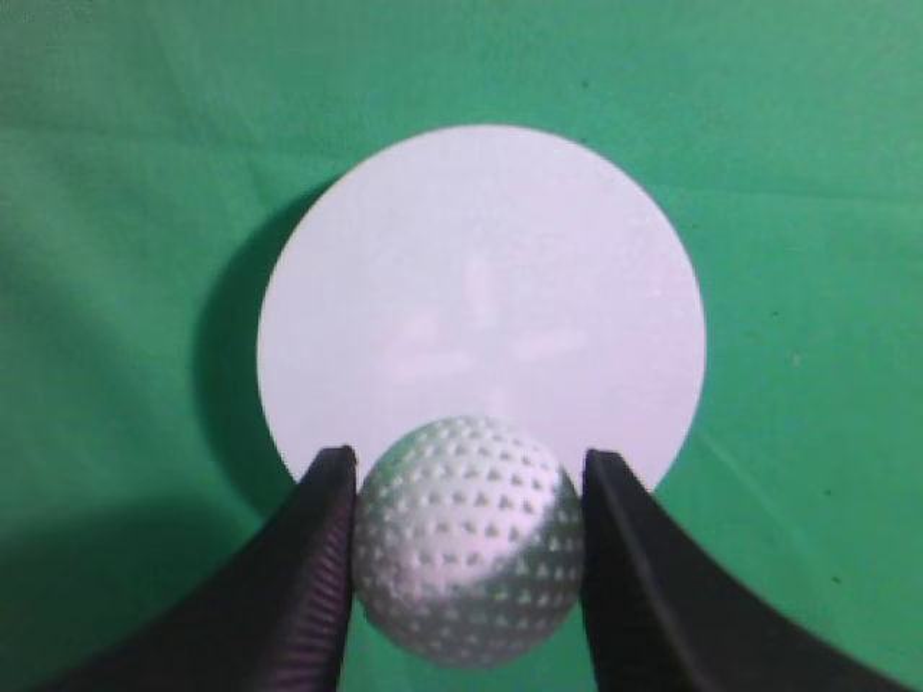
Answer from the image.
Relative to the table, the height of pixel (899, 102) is 0.0 in.
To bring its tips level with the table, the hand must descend 3.1 in.
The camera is 7.8 in above the table.
